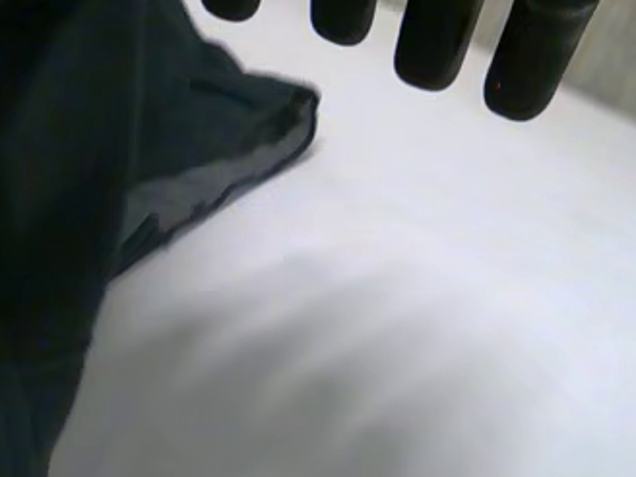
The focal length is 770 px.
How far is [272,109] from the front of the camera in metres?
0.339

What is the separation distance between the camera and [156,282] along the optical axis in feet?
0.828

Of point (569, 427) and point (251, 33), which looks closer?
point (569, 427)

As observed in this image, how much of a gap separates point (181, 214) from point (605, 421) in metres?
0.163

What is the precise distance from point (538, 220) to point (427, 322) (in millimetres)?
135

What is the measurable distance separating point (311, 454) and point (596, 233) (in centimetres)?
24.5

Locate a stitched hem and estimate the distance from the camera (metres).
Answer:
[260,125], 0.329 metres

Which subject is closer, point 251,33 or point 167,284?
point 167,284

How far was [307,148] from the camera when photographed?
38.6 centimetres

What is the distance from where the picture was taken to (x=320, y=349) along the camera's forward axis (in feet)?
0.821

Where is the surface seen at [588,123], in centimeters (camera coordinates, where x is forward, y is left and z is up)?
(59.9, -19.8, 8.5)

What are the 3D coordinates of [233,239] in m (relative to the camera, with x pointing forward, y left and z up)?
(0.288, 0.032, 0.000)

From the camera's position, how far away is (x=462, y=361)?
0.270 meters

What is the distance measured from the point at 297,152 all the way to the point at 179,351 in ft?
0.516

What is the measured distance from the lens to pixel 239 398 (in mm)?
220

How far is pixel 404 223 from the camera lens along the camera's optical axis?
1.127 ft

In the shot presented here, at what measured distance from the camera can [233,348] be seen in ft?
0.779

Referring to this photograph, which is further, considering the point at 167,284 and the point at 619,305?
the point at 619,305
